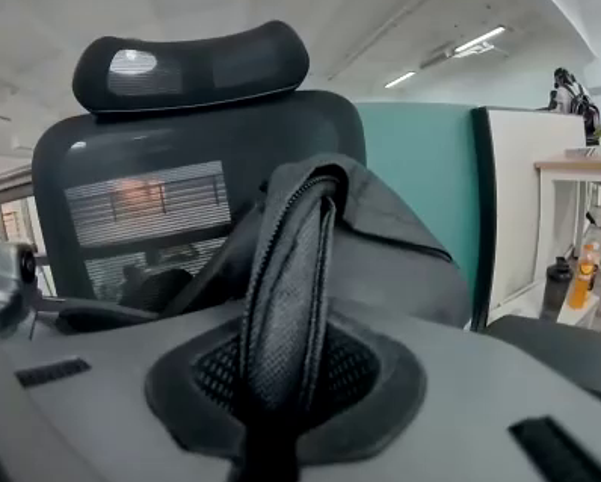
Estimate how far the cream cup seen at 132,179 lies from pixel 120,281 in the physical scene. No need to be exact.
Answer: cream cup not found
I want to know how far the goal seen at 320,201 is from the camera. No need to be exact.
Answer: not in frame
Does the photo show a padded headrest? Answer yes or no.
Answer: yes
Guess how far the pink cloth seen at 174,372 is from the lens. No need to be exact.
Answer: no pink cloth visible
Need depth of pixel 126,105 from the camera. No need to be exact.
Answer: approx. 233 mm
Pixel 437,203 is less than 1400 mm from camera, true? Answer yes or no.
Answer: yes
